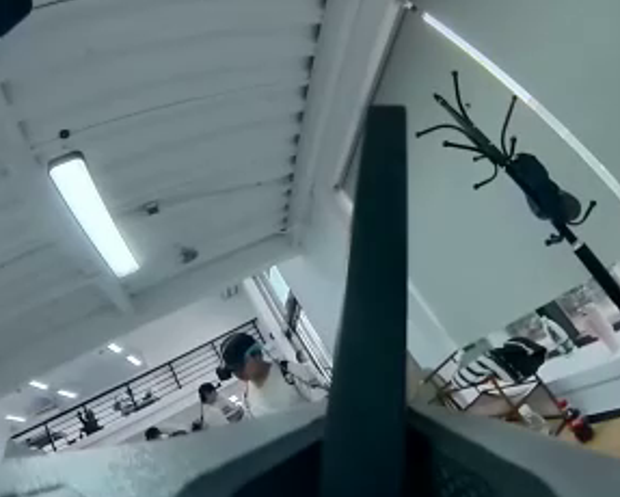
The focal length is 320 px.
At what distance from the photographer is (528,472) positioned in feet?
0.176

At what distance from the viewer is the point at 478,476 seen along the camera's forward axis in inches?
2.33

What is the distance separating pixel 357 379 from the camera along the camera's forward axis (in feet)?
0.269

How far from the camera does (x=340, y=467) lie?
0.241 ft

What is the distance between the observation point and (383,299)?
0.302 ft

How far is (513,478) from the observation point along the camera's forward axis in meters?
0.054
